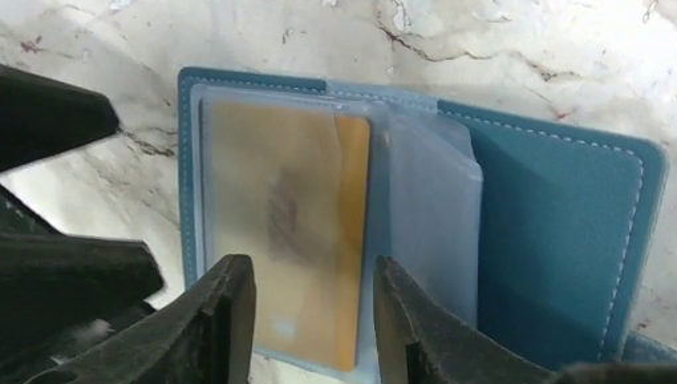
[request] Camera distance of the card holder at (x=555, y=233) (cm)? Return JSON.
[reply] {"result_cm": 12.5}
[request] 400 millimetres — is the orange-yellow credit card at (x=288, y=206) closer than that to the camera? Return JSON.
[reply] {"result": true}
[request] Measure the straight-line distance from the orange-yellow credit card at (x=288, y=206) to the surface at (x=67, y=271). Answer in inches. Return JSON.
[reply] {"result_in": 3.1}
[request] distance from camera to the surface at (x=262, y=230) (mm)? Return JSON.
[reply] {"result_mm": 190}
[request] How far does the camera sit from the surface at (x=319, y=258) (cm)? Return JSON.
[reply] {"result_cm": 18.3}
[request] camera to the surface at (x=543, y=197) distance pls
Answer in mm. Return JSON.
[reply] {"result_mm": 126}
